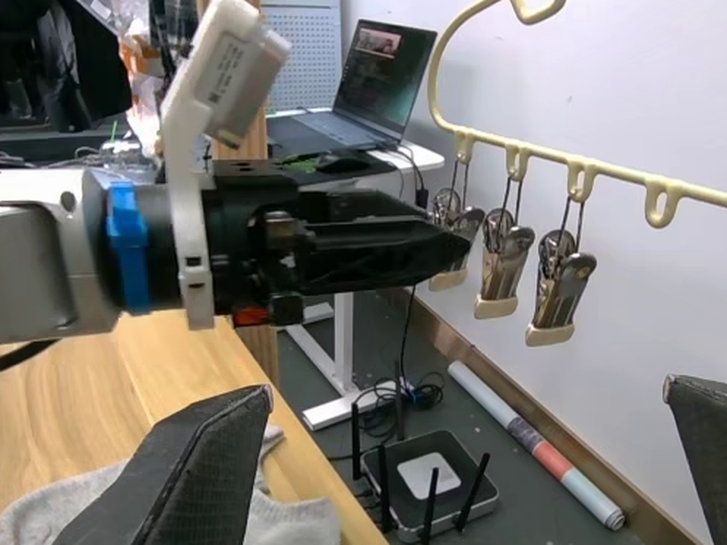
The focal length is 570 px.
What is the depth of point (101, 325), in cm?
22.6
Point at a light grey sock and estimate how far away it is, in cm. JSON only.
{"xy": [291, 539], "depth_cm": 35.9}
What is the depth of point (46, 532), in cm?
34.8
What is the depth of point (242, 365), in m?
0.52
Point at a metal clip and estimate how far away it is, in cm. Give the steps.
Pixel: (563, 271)
Edges: (538, 271), (588, 278)
Size in the image = √((588 - 538)² + (278 - 271)²) = 50 px
Real size ≈ 2.3 cm
Depth = focal length · real size / size in the image = 570 · 2.3 / 50 = 26.2 cm
